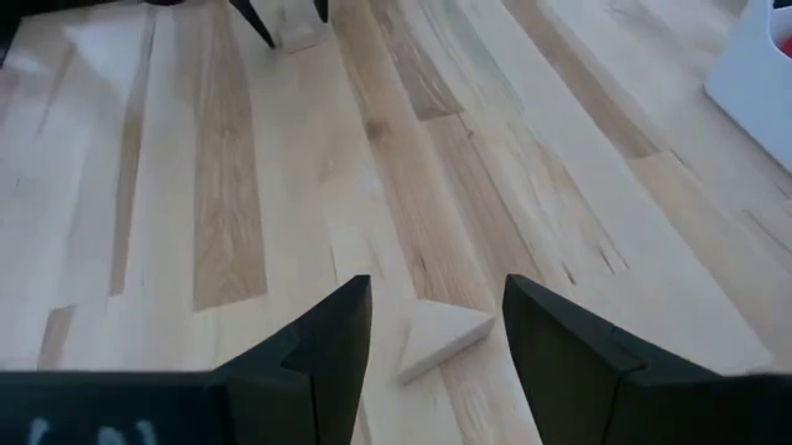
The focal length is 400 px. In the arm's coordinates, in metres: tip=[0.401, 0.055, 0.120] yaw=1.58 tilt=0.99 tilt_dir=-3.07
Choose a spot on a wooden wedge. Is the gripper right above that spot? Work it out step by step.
Wooden wedge: at (444, 339)
Going straight down, the gripper lands at: (443, 400)
Error right in the picture ~ 0.001 m
Error up in the picture ~ 0.023 m
Picture right, in the arm's axes = (cos(yaw), sin(yaw)) = (cos(1.58), sin(1.58)) = (-0.009, 1.000)
Picture up, in the arm's axes = (-sin(yaw), cos(yaw)) = (-1.000, -0.009)
Move = error right * picture right + error up * picture up = 0.001 * (-0.009, 1.000) + 0.023 * (-1.000, -0.009) = (-0.023, 0.001) m
New position = tip + move = (0.401, 0.055) + (-0.023, 0.001) = (0.378, 0.056) m
Distance to move = sqrt((-0.023)**2 + 0.001**2) = 0.023 m
Lined up (within 0.02 m)? 0.023 >= 0.02, so no
